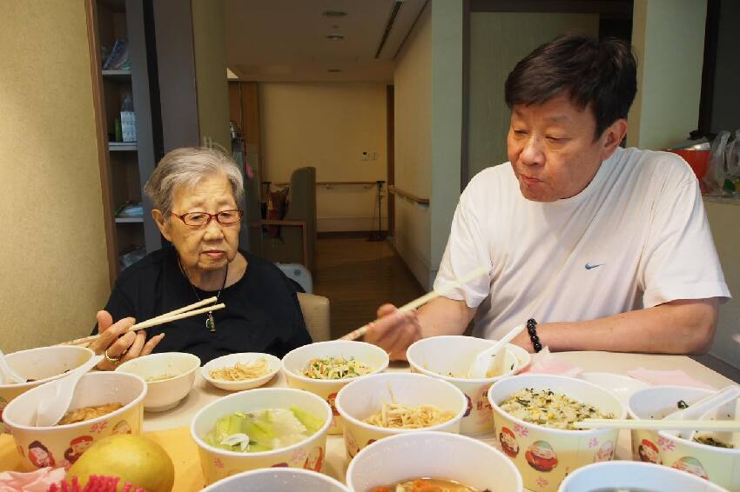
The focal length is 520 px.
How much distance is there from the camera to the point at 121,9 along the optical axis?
339cm

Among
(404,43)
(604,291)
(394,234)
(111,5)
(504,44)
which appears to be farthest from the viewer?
(394,234)

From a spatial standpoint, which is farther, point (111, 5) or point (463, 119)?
point (463, 119)

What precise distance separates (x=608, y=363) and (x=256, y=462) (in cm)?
90

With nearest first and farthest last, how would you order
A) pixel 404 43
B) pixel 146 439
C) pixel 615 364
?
pixel 146 439
pixel 615 364
pixel 404 43

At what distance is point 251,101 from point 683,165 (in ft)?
28.2

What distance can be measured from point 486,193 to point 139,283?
1.15 m

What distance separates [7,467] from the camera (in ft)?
2.72

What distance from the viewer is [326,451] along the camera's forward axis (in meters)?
0.84

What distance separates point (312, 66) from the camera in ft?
26.0

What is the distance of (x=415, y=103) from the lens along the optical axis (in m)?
5.59

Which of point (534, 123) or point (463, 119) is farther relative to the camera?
point (463, 119)

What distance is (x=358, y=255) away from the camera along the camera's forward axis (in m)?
7.57

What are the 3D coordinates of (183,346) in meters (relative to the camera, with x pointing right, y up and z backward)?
(-0.56, -0.30, -1.55)

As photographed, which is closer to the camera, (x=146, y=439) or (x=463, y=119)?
(x=146, y=439)

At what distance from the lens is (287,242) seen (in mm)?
5879

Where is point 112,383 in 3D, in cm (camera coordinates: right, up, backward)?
(-45, -24, -90)

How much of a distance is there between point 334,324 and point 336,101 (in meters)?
6.07

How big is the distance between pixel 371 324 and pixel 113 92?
3015 mm

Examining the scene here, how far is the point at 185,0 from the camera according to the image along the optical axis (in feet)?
9.53

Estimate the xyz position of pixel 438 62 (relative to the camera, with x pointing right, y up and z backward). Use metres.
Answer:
(0.60, 1.62, -4.55)

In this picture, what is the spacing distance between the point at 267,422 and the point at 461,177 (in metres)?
4.23

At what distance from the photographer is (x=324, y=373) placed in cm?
101
